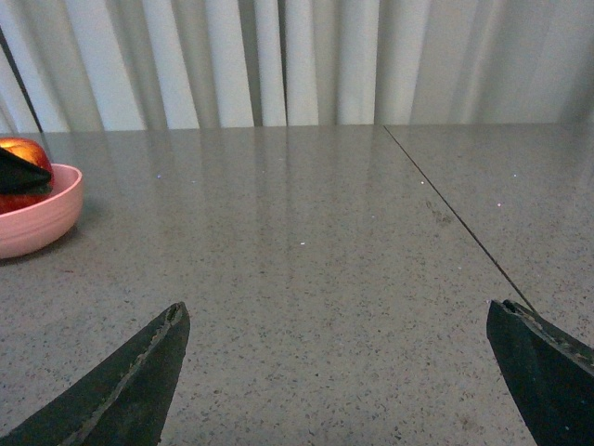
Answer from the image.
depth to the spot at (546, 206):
41.7 centimetres
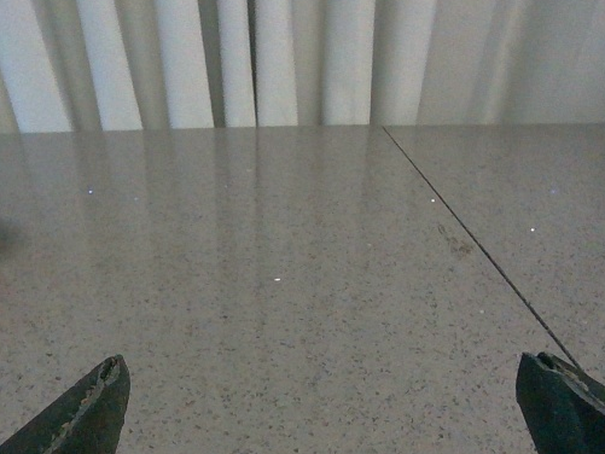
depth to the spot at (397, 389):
25.8 centimetres
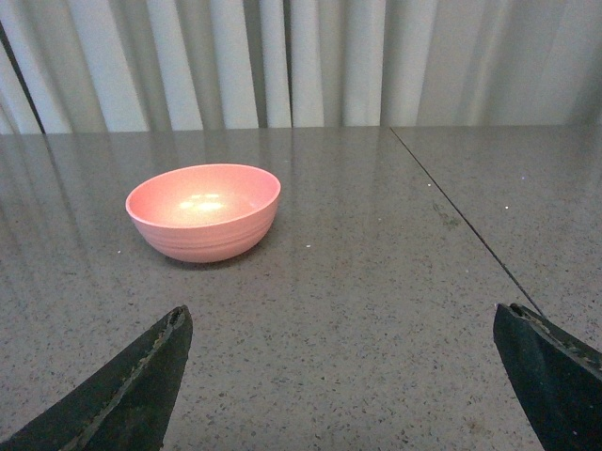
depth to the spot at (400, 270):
32.2 centimetres
